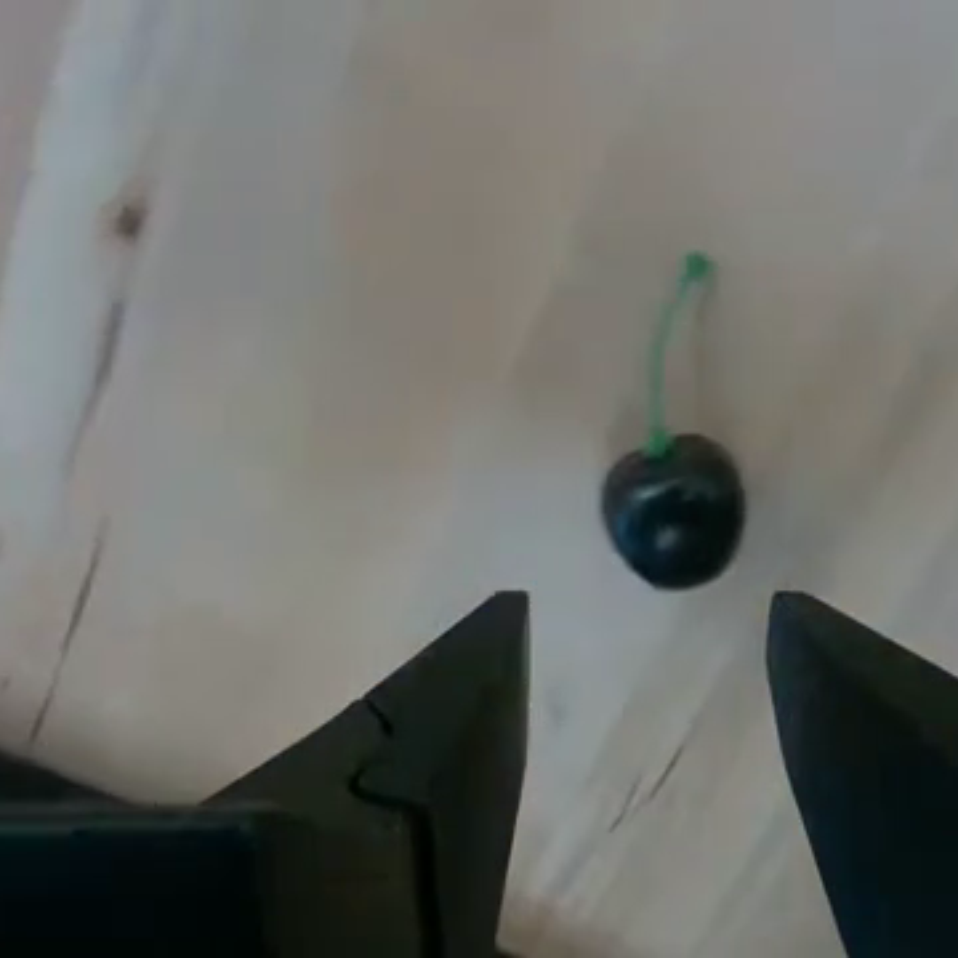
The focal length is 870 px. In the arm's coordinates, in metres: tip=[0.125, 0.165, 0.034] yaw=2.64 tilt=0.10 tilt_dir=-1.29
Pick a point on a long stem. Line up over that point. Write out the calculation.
Long stem: pixel (701, 267)
Spot straight below the gripper: (663, 554)
Gap right in the image ≈ 0.005 m
Gap up in the image ≈ 0.044 m
Image right, in the arm's axes = (cos(yaw), sin(yaw)) = (cos(2.64), sin(2.64)) = (-0.877, 0.481)
Image up, in the arm's axes = (-sin(yaw), cos(yaw)) = (-0.481, -0.877)
Move = gap right × image right + gap up × image up = 0.005 × (-0.877, 0.481) + 0.044 × (-0.481, -0.877) = (-0.026, -0.036) m
Goal = tip + move = (0.125, 0.165) + (-0.026, -0.036) = (0.099, 0.129) m
Length of the move = √((-0.026)² + (-0.036)²) = 0.044 m
Lined up already (within 0.02 m)? 0.044 ≥ 0.02, so no
